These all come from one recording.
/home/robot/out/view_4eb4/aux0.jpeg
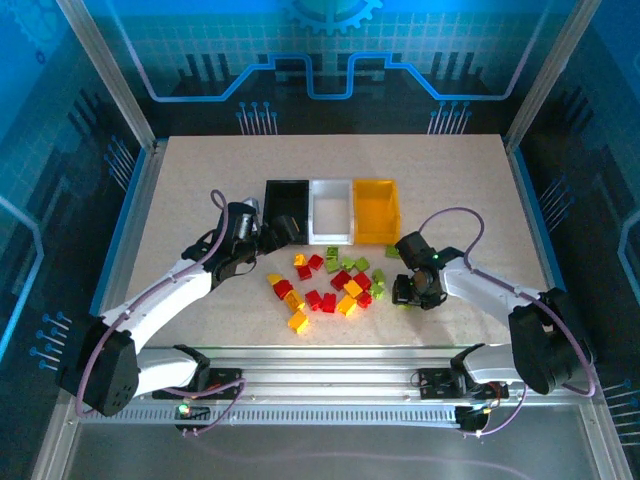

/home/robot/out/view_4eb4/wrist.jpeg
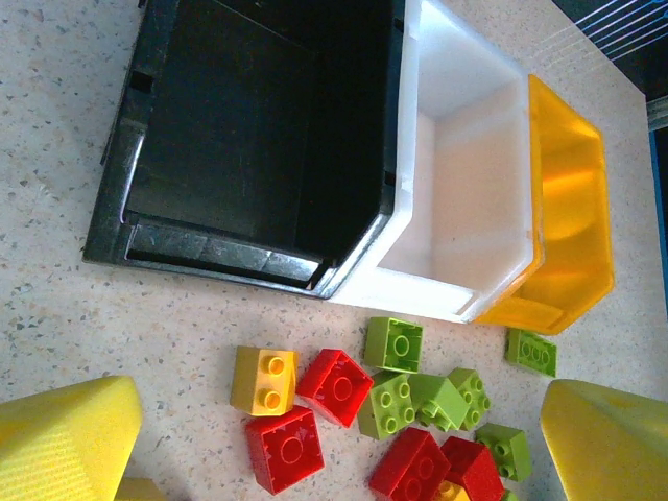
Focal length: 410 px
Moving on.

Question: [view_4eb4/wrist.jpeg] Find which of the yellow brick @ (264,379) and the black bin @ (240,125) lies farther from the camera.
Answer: the black bin

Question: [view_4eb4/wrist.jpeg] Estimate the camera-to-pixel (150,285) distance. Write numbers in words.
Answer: twenty centimetres

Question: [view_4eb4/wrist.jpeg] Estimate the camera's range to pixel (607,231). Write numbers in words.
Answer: thirty-three centimetres

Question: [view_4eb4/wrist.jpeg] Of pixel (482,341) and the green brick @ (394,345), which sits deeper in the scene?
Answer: pixel (482,341)

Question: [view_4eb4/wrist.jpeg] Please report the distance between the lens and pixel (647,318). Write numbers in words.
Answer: fifty-six centimetres

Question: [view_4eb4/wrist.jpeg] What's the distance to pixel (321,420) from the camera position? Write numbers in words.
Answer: twenty-four centimetres

